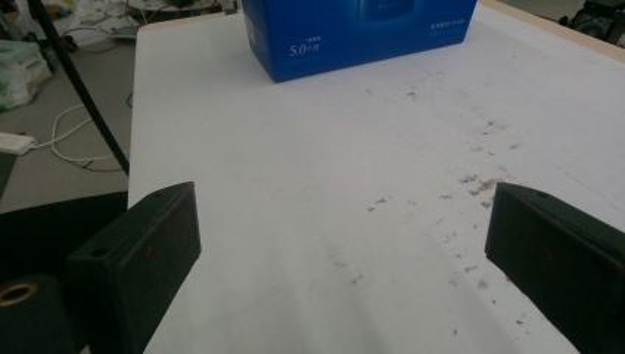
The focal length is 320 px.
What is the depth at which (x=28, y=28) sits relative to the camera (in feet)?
6.949

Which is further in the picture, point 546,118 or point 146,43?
point 146,43

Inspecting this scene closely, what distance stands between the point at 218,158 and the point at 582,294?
277 millimetres

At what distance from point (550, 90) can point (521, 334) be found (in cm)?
28.7

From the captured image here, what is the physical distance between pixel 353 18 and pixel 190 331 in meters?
0.353

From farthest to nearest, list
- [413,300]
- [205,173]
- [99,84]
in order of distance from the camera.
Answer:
1. [99,84]
2. [205,173]
3. [413,300]

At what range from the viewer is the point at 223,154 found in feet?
0.993

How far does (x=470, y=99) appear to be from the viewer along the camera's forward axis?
0.344 metres

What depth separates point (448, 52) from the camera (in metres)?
0.419

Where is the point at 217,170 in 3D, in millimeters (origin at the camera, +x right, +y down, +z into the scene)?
(-85, -6, 287)

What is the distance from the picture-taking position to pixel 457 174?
0.869 ft

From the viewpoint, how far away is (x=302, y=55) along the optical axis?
1.240 feet

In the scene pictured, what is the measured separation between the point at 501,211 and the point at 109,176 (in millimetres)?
1459

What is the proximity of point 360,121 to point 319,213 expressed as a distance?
122 millimetres

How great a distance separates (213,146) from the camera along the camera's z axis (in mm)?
311

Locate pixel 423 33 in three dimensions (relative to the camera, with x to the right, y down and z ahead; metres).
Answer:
(0.146, -0.187, 0.416)

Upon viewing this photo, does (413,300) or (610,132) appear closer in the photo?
(413,300)

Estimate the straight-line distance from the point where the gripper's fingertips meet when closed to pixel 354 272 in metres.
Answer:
0.114

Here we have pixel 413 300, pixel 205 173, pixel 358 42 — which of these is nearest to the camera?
pixel 413 300

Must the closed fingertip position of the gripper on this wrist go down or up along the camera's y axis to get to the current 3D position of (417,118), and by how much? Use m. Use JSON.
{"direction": "up", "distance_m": 0.065}

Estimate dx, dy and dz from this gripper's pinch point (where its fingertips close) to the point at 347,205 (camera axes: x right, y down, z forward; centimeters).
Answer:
(1.8, 1.6, 13.6)

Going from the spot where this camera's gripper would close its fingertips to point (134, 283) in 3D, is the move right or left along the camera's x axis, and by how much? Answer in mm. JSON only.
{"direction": "left", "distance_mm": 43}

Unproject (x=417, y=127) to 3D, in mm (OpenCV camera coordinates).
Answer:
(103, -48, 313)

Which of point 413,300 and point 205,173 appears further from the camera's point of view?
point 205,173

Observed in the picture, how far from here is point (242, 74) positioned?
16.19 inches

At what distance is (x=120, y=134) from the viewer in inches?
58.07

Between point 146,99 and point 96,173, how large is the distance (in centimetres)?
112.9
